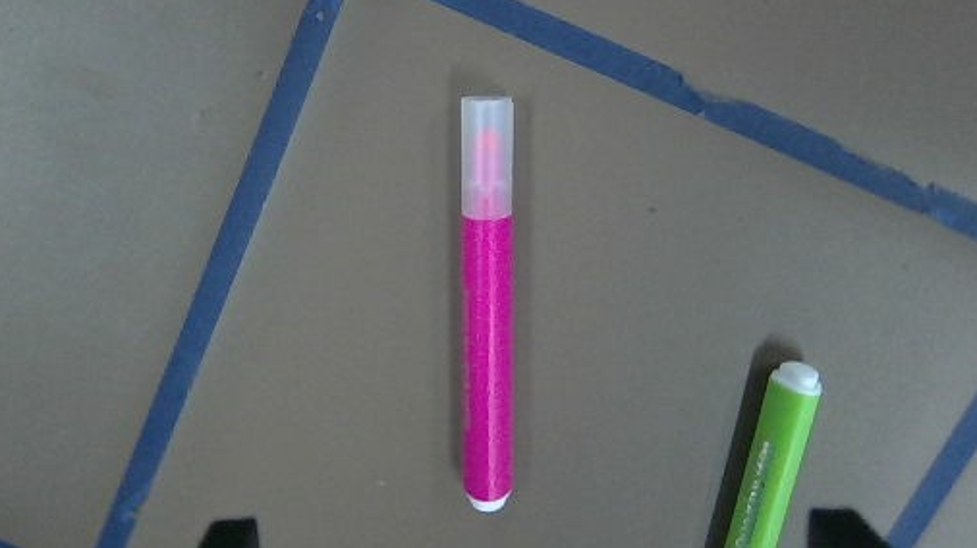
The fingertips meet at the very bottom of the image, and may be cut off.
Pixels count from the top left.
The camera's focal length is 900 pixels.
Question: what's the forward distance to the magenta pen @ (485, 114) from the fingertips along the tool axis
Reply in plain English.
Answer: The fingertips would draw even with the magenta pen @ (485, 114) after a forward move of 11.2 centimetres.

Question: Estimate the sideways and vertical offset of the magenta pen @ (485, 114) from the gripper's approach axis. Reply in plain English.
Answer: The in-plane displacement from the gripper axis to the magenta pen @ (485, 114) amounts to 0.5 centimetres left and 7.4 centimetres up.

